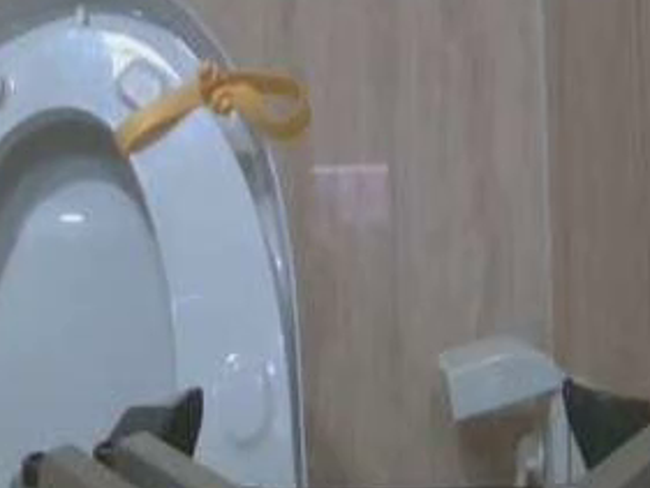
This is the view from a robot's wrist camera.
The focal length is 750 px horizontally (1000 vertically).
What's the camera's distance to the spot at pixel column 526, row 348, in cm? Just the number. 85.7
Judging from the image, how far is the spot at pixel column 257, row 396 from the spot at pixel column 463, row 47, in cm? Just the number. 52.5
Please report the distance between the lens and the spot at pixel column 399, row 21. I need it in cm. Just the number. 92.6
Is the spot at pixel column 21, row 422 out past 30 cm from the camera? Yes
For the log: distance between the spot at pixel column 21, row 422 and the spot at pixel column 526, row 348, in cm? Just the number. 53.5
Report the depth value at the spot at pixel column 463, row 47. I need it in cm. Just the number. 92.7
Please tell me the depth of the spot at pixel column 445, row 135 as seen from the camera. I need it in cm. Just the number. 92.3
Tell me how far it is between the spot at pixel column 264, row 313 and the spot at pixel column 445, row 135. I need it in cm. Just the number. 44.5
